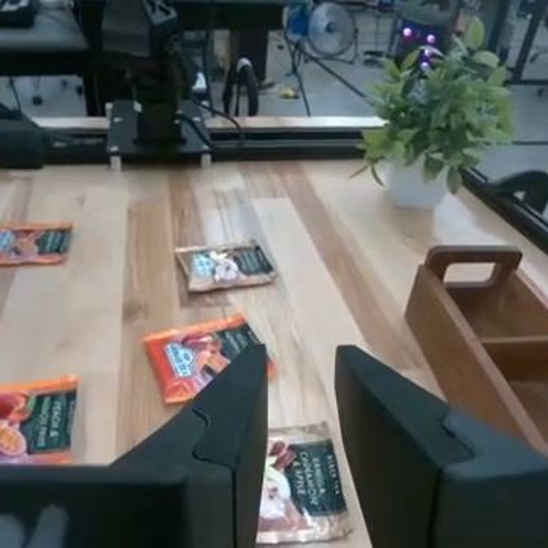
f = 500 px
- left or right of the jaws: the potted plant at (436,110)
- Right
- Ignoring left-right and up-down, how far ahead of the fingers along the approach axis is the potted plant at (436,110) in cm?
- 39.4 cm
- Need the vertical delta between the gripper's pointing axis and the potted plant at (436,110) in tool coordinates. Measure in cm.
- Up by 3.9 cm
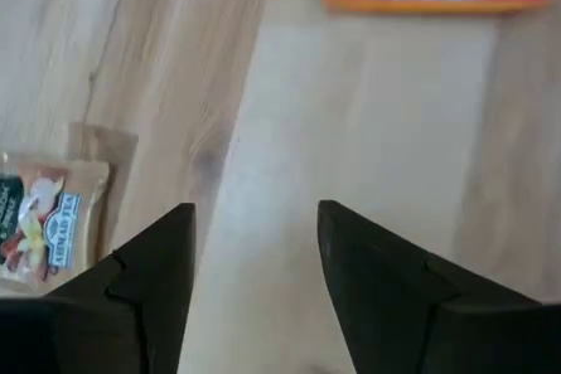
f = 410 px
- left or right of the jaws: the pale sachet at (32,223)
- Left
- Ignoring left-right and up-down, how far ahead of the fingers along the approach axis is the pale sachet at (32,223) in cm?
- 7.1 cm
- Need the vertical delta between the gripper's pointing axis and the pale sachet at (32,223) in tool coordinates. Measure in cm.
- Down by 4.2 cm
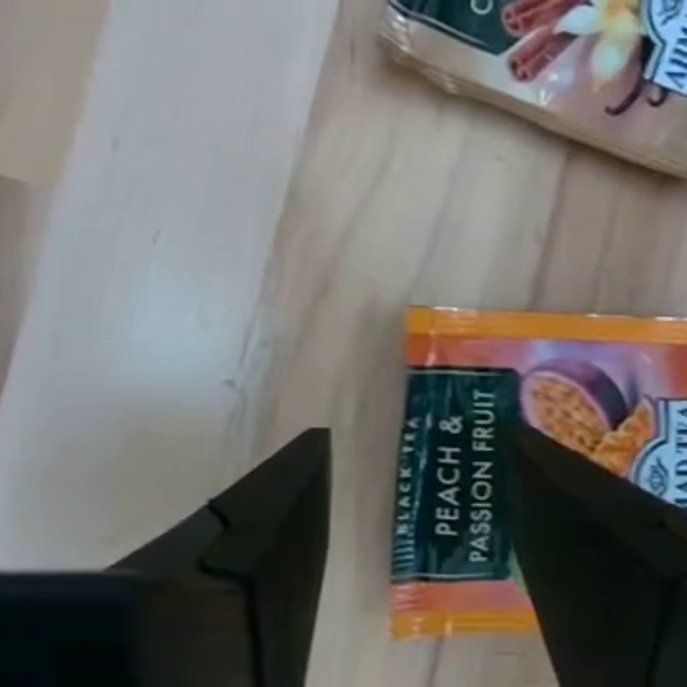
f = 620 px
- left or right of the jaws: the red-orange tea sachet at (567,401)
- Right
- Ignoring left-right and up-down, how far ahead of the fingers along the approach axis is the red-orange tea sachet at (567,401) in cm?
- 1.8 cm
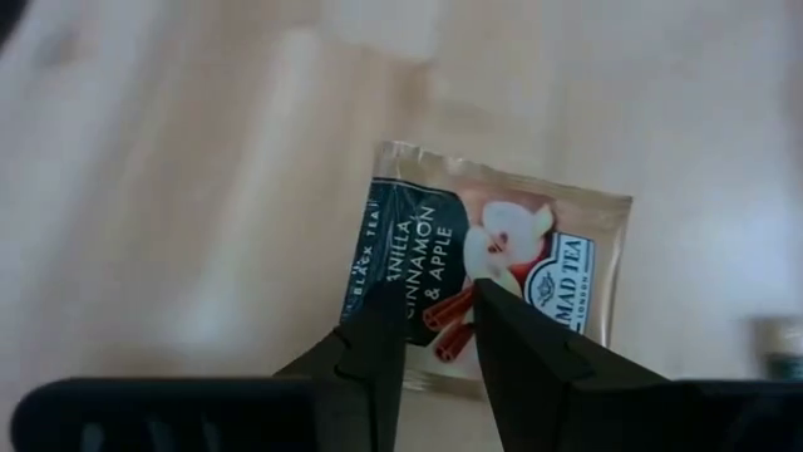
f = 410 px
- left or right of the jaws: the flat silvery tea sachet at (508,236)
- Right
